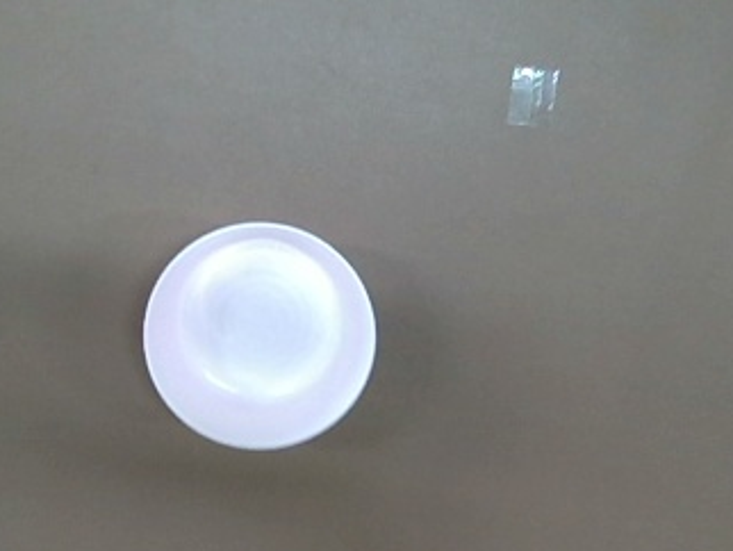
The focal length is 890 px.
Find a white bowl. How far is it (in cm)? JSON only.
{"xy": [258, 322], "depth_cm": 49.7}
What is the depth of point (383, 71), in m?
0.466
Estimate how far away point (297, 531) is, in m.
0.535
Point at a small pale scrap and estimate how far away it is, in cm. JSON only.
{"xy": [536, 85], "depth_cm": 47.0}
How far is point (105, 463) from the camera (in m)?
0.519
